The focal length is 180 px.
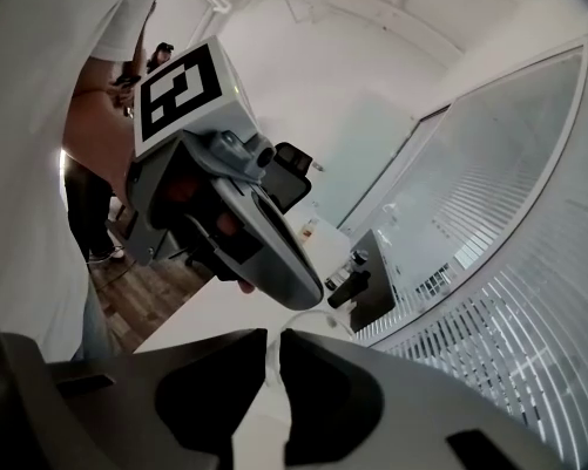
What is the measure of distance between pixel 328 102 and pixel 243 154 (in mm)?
2731

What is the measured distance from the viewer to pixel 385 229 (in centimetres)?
111.7

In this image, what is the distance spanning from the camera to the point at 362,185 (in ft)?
7.901

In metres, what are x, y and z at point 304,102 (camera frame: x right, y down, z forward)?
(0.180, -1.882, 2.218)

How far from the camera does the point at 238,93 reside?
0.088m

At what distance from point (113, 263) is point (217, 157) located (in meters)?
1.535

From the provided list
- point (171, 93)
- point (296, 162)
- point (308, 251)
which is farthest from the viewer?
point (296, 162)

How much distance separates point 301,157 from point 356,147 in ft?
4.435

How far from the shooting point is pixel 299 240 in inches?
38.95

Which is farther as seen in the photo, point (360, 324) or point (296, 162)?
point (296, 162)

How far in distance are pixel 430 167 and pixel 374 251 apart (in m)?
0.703

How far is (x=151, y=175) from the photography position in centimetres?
9.4

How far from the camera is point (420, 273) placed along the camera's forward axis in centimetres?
58.7

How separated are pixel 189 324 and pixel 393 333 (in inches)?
25.27

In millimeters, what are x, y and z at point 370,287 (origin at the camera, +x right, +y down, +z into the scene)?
(364, 246, 793)

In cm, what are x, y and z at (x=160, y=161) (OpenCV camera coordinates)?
(-8.5, -4.9, 9.2)

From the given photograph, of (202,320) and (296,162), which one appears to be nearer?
(202,320)

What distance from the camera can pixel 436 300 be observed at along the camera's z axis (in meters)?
0.448

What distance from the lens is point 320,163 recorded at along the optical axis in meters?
2.482

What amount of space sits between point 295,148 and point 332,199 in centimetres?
140.8

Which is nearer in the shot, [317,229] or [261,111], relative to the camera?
[317,229]

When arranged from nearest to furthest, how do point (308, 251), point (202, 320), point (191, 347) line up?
point (191, 347) < point (202, 320) < point (308, 251)

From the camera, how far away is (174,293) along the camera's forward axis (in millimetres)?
1108
